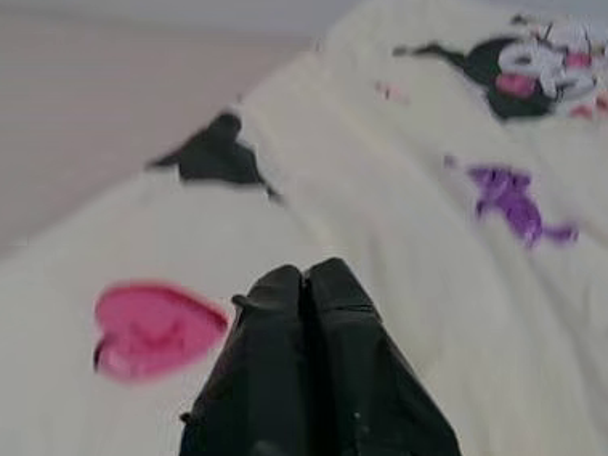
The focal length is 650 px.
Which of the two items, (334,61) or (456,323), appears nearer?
(456,323)

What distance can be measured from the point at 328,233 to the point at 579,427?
17.4cm

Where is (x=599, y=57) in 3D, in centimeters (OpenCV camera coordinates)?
(30.0, -17.6, 70.2)

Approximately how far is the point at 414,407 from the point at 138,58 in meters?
0.866

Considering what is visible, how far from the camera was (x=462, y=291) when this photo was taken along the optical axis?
356 mm

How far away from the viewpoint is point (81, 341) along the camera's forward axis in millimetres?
311

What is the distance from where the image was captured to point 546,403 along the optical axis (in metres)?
0.288

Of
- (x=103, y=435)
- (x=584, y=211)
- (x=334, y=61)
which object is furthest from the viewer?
(x=334, y=61)

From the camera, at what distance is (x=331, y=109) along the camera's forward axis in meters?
0.585

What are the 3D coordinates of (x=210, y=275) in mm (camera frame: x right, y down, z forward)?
(-52, 26, 361)

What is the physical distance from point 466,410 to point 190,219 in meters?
0.208

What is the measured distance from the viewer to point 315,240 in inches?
15.80

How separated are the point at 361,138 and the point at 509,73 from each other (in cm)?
23.9

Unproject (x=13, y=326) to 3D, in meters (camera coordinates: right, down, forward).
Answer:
(-0.146, 0.050, 0.317)

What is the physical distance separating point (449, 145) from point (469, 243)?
163 mm

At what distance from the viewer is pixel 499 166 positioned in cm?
51.2

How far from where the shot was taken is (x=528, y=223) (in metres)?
0.440

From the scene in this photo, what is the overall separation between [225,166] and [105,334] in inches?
7.65

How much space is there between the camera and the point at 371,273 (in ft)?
1.194

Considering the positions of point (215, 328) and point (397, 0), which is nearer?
point (215, 328)

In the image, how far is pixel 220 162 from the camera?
482 mm

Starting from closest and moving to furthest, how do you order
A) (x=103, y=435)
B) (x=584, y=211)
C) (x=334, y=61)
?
(x=103, y=435) < (x=584, y=211) < (x=334, y=61)

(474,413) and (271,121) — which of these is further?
(271,121)
